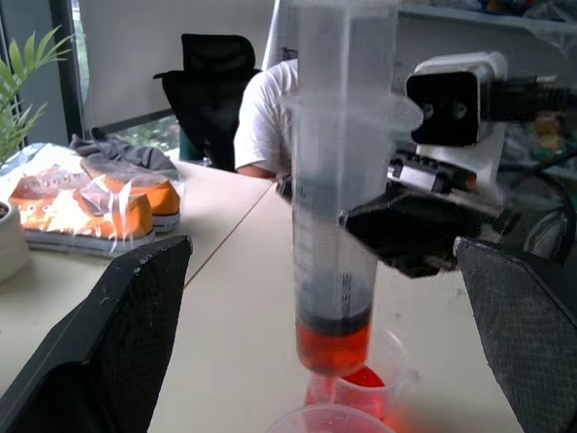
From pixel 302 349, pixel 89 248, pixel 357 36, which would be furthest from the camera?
pixel 89 248

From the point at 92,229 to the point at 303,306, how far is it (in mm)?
375

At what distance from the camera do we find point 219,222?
603 mm

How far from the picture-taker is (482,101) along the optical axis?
0.636ft

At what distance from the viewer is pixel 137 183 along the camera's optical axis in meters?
0.495

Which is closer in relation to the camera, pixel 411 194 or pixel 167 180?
pixel 411 194

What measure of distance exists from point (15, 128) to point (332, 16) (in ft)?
1.305

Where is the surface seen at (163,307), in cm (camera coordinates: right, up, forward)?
(-2.7, -1.9, 8.1)

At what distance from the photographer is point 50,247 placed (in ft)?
1.525

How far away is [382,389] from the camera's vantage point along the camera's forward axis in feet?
0.888

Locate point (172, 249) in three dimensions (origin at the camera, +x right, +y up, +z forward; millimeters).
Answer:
(-27, -8, 89)

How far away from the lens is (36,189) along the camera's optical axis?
50.3 cm

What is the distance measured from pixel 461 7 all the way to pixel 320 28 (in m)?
1.510

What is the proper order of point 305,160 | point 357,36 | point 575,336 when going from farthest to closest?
point 305,160, point 357,36, point 575,336

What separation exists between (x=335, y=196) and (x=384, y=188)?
0.023 metres

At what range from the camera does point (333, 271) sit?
17.2cm

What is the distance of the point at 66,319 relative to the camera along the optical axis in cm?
6.3

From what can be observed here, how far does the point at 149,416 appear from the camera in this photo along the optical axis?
7.4 centimetres

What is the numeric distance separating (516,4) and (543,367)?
1.580 m

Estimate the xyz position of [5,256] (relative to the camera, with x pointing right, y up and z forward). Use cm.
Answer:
(-30.7, -4.4, 40.7)

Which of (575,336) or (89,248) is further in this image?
(89,248)

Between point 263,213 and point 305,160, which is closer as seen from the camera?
point 305,160

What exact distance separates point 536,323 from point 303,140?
107 millimetres
